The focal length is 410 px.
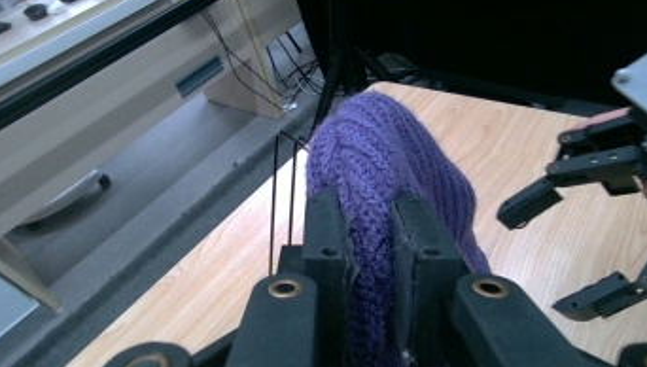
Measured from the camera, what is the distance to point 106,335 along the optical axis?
1.638 ft

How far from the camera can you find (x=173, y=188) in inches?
66.73

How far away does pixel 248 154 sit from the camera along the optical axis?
1.740 metres

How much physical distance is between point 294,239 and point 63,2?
1.266m

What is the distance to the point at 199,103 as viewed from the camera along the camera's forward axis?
219.0 cm

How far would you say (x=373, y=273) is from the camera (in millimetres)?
91

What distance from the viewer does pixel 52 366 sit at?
1.210 m

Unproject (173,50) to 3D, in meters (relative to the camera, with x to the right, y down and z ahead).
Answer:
(-0.522, -0.462, 1.438)

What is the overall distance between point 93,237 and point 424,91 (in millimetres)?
1437

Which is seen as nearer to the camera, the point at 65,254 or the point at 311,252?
the point at 311,252

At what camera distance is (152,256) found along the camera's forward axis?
1.442 metres

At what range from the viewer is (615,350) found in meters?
0.352

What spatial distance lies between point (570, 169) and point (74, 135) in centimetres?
138.8

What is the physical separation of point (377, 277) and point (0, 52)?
1.376 m

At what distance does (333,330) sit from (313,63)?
2.222m

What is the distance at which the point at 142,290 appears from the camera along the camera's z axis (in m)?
1.340

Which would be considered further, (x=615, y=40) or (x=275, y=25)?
(x=275, y=25)

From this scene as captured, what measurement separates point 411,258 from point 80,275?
65.82 inches

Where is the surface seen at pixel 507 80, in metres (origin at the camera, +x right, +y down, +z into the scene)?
(0.661, -0.369, 1.485)

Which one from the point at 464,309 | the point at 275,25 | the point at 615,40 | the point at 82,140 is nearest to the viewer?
the point at 464,309

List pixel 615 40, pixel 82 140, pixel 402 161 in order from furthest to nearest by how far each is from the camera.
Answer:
pixel 82 140, pixel 615 40, pixel 402 161

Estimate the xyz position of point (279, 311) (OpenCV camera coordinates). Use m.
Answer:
(-0.007, 0.020, 0.064)

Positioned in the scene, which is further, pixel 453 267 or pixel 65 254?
pixel 65 254
